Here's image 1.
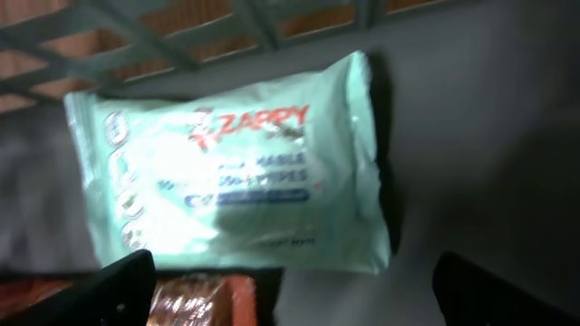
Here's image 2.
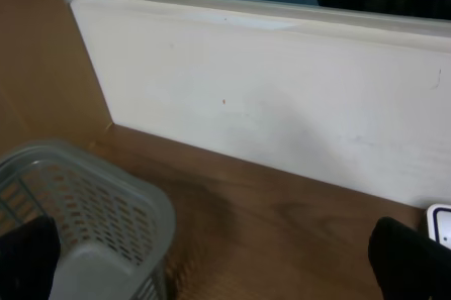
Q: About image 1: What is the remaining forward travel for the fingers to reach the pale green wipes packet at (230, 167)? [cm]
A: 2.7 centimetres
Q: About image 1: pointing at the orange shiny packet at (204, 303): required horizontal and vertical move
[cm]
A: left: 3.3 centimetres / down: 2.7 centimetres
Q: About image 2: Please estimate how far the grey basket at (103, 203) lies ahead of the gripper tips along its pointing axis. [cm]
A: 31.8 centimetres
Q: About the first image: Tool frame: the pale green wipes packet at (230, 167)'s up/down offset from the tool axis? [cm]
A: up: 2.2 centimetres
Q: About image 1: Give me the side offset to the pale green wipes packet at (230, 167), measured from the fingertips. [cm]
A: left: 2.2 centimetres
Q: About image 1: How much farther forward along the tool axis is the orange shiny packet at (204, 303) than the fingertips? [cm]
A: 0.7 centimetres
